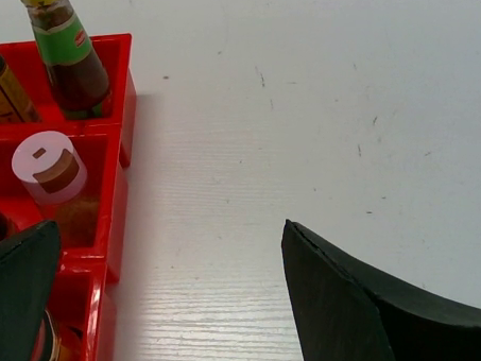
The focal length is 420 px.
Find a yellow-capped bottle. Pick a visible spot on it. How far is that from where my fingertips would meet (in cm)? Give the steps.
Where the fingertips would meet: pixel (169, 232), depth ≈ 14.9 cm
Yellow-capped bottle: pixel (76, 73), depth ≈ 33.2 cm
Ahead = object depth - fingertip depth = 33.2 - 14.9 = 18.3 cm
Right of the fingertips ≈ -8.2 cm
Down from the fingertips ≈ -10.6 cm
Distance = √(ahead² + right² + down²) = √(18.3² + (-8.2)² + (-10.6)²) = 22.7 cm
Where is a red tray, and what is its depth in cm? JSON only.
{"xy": [103, 142], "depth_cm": 35.1}
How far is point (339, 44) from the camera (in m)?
0.495
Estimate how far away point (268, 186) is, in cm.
39.9
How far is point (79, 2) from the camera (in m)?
0.582
